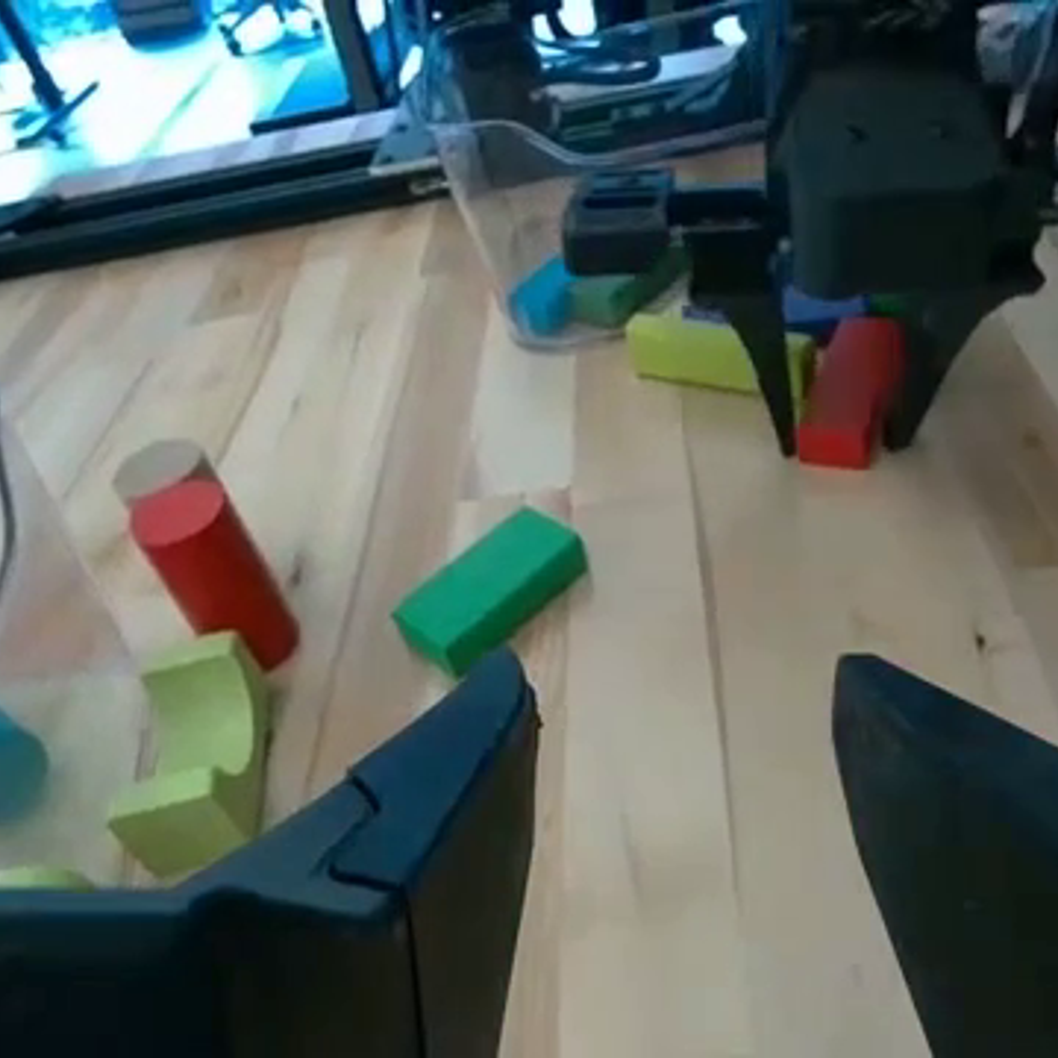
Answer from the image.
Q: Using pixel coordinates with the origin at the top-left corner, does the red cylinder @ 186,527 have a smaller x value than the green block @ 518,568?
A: yes
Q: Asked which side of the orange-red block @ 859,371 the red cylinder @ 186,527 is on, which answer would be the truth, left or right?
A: left
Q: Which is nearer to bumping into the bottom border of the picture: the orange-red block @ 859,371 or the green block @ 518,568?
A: the green block
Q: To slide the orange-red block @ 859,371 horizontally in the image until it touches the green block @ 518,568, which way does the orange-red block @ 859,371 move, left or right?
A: left
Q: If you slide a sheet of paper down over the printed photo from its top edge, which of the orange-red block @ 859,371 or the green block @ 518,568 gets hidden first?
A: the orange-red block
